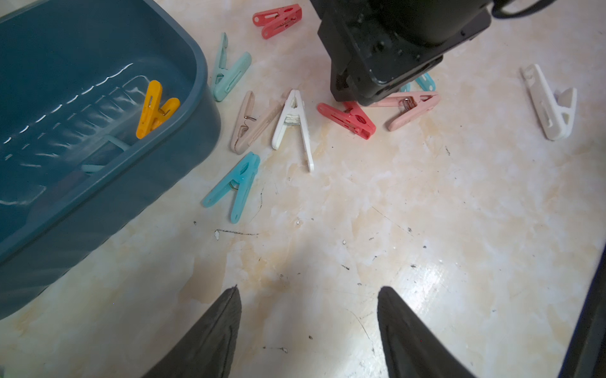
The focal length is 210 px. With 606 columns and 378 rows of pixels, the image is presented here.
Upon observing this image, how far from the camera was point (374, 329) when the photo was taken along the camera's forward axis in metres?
0.154

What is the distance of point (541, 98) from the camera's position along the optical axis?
0.679 feet

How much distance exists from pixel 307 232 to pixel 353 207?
1.71 inches

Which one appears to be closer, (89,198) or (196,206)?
(89,198)

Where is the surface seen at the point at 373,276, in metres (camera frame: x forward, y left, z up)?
(0.164, -0.054, -0.062)

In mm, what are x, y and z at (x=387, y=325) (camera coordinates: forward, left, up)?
(87, -34, -51)

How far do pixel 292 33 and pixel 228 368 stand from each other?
0.929 ft

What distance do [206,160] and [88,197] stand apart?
0.083 meters

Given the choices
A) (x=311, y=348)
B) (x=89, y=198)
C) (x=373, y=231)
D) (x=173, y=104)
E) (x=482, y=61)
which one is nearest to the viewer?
(x=89, y=198)

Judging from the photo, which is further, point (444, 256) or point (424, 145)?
point (424, 145)

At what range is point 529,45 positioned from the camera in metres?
0.240

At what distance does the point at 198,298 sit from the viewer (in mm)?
159

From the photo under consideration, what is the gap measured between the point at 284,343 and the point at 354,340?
0.160 ft

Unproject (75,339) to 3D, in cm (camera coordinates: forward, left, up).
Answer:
(15.0, 15.5, -9.6)

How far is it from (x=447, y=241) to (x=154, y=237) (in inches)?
9.23

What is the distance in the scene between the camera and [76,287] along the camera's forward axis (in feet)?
0.523

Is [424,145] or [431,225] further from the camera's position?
[424,145]

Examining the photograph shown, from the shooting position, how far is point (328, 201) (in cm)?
18.2

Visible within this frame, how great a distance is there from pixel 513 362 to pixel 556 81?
10.41 inches

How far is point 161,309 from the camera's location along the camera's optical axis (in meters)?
0.156

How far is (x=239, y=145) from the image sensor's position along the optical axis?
192 millimetres

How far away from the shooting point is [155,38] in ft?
0.640

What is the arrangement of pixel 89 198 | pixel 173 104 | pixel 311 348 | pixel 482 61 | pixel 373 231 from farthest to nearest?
pixel 482 61
pixel 173 104
pixel 373 231
pixel 311 348
pixel 89 198
